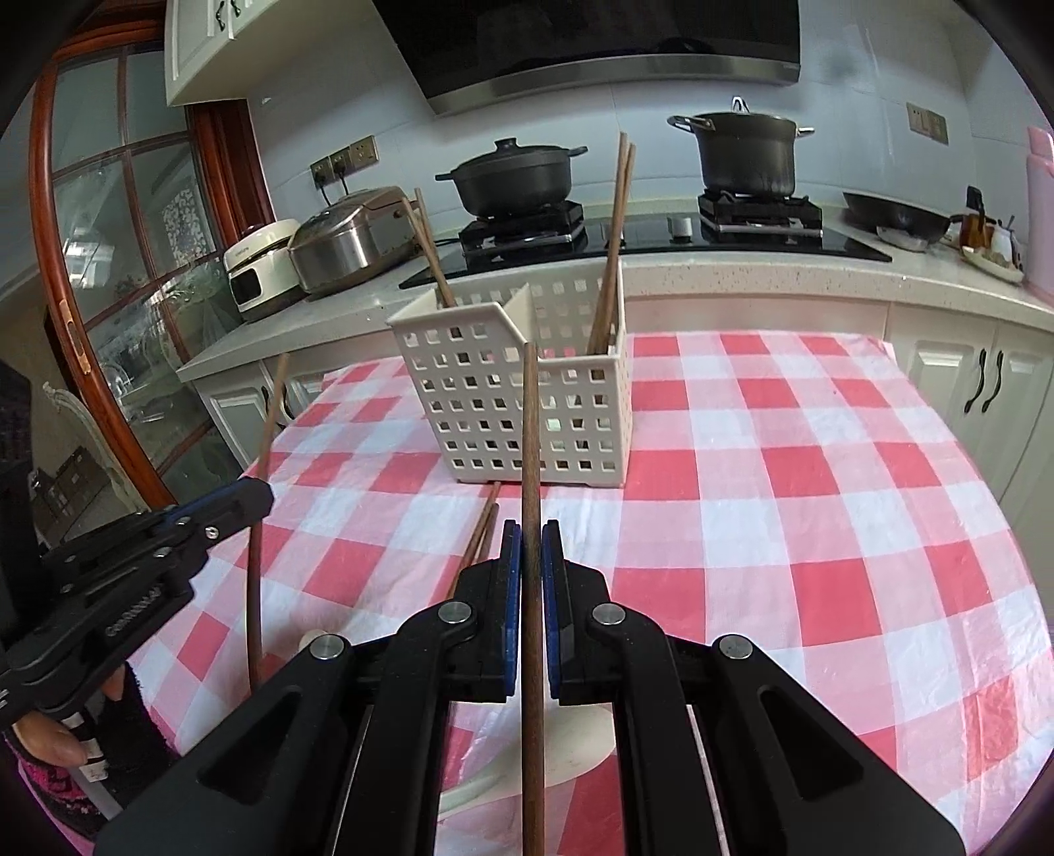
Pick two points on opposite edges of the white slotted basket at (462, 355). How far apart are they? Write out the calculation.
Real span ~ 16.0 cm
Edges: (503, 272), (517, 480)
Span in pixels = sqrt((517 - 503)**2 + (480 - 272)**2) = 208 px
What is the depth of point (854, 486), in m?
0.231
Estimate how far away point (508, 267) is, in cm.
55.5
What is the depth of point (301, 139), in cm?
89.3
